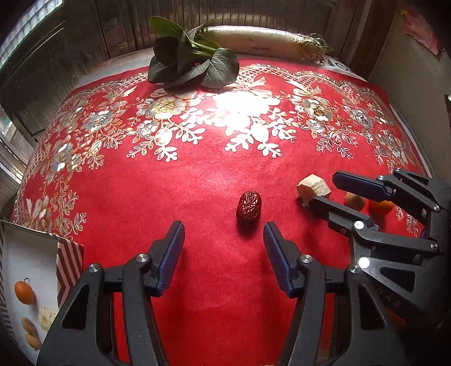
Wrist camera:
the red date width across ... 1.9cm
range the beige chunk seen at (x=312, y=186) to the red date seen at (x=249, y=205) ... 5.6cm
